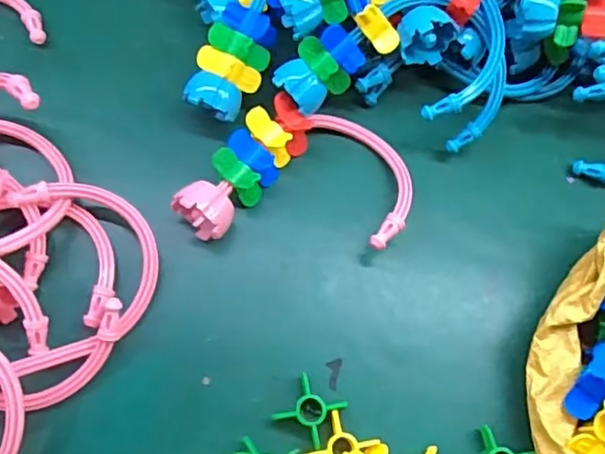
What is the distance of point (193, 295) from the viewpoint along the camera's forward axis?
502mm

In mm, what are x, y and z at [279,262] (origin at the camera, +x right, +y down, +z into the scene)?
(-20, 30, 514)

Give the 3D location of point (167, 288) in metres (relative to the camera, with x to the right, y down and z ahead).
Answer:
(-0.111, 0.051, 0.503)

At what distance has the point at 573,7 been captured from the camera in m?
0.497

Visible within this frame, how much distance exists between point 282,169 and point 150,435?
240 millimetres

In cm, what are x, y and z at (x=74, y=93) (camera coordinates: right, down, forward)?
(-20.3, -11.9, 54.2)

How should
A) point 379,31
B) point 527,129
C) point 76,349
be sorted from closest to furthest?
point 76,349 → point 379,31 → point 527,129

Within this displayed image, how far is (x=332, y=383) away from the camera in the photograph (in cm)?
48.0

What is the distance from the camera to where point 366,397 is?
0.477m

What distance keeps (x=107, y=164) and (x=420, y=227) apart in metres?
0.281

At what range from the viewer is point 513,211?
548mm

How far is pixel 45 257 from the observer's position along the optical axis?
19.11 inches

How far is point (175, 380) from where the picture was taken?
1.543ft

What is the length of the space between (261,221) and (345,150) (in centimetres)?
9.8

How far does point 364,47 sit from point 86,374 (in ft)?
1.131

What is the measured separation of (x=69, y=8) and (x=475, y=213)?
41.5 cm

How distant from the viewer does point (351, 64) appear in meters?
0.510

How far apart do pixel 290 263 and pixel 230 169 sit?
9.4 centimetres

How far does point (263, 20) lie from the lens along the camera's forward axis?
1.667ft

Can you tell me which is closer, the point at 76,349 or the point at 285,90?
the point at 76,349

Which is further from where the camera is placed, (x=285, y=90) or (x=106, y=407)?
(x=285, y=90)

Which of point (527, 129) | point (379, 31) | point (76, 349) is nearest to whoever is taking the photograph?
point (76, 349)
